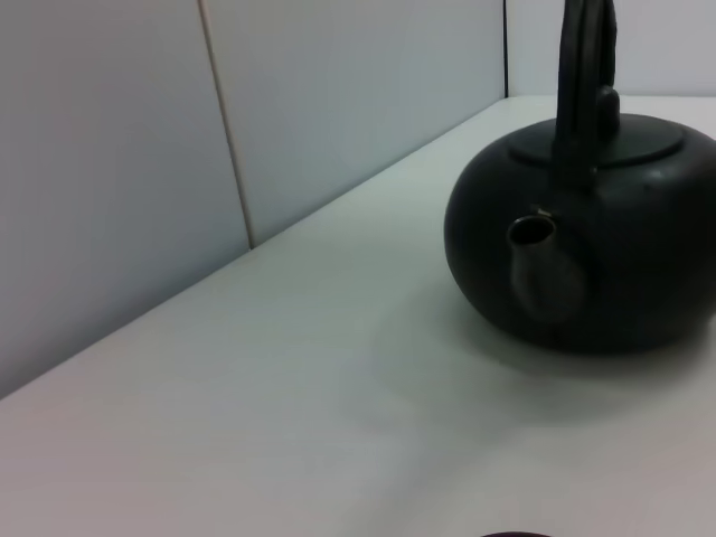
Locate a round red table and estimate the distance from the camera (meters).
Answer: I can't answer that: there isn't a round red table in the photo.
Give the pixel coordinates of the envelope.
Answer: I can't tell, because I don't see any envelope.
Please report the distance between the lens and the spot at pixel (124, 159). Report lengths in meters. Answer in a sentence.
Answer: Measured from the camera, the spot at pixel (124, 159) is 0.381 m away.
